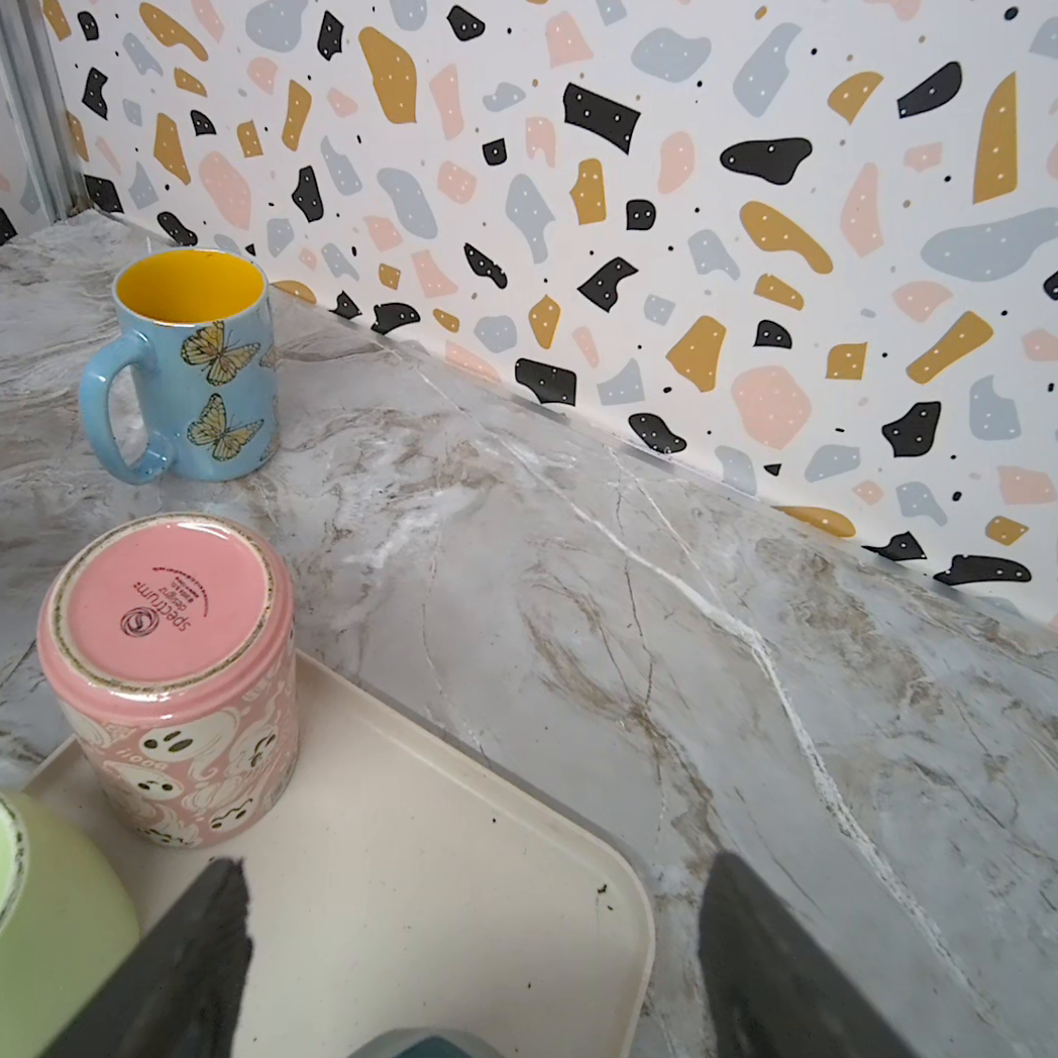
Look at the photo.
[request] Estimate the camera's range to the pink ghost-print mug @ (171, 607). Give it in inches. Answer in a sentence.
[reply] From the lens, the pink ghost-print mug @ (171, 607) is about 9.9 in away.
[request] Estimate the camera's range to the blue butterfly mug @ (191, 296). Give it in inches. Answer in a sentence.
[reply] From the lens, the blue butterfly mug @ (191, 296) is about 16.9 in away.
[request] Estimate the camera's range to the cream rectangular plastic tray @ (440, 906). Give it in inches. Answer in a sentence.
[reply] From the lens, the cream rectangular plastic tray @ (440, 906) is about 11.8 in away.
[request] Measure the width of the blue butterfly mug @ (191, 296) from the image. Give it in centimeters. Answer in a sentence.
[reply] Width-wise, the blue butterfly mug @ (191, 296) comes in at 9.8 cm.
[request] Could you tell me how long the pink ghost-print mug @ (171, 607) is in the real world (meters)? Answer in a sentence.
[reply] Measured end to end, the pink ghost-print mug @ (171, 607) is approximately 0.133 m.
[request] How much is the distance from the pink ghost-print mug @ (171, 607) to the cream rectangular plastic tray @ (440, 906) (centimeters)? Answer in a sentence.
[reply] From the pink ghost-print mug @ (171, 607) to the cream rectangular plastic tray @ (440, 906) it is 16.9 cm.
